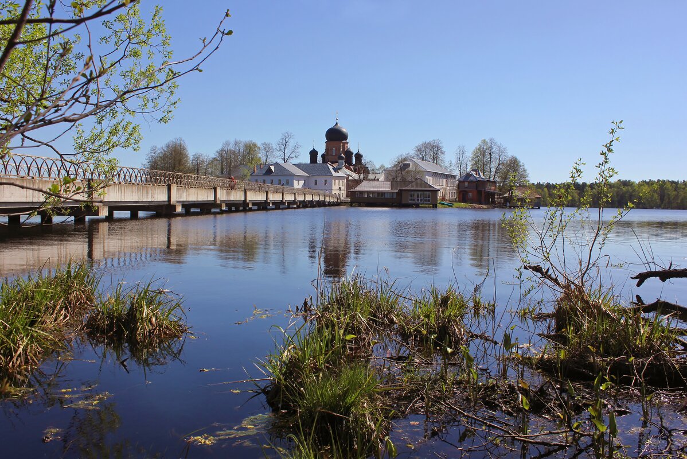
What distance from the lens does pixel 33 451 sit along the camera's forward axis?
4.18 m

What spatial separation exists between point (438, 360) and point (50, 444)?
444cm

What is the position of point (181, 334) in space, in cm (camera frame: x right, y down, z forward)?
(-238, 154, 748)

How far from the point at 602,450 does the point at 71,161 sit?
479cm

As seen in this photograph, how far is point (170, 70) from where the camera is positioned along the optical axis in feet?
12.8

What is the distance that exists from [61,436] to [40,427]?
31cm

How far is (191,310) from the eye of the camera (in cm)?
915

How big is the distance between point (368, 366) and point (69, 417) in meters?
2.98

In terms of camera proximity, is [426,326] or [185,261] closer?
[426,326]

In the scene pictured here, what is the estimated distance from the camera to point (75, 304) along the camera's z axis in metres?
7.89

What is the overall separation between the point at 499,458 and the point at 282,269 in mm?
10436

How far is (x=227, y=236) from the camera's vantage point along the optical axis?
24469 mm

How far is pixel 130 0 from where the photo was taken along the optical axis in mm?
1985

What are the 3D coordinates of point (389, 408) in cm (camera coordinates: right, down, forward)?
(42, 164, 467)

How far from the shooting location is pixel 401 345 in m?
7.39

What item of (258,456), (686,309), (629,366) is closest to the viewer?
(258,456)

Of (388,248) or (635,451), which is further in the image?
(388,248)

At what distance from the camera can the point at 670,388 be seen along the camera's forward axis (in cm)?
566

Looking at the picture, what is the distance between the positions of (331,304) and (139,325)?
2.70 meters

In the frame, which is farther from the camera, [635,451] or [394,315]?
[394,315]

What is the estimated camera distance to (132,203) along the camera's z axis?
3042 cm

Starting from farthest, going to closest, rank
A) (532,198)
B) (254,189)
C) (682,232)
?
(254,189) → (682,232) → (532,198)

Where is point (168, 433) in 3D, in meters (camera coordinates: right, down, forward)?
(-1.58, 1.84, 4.60)
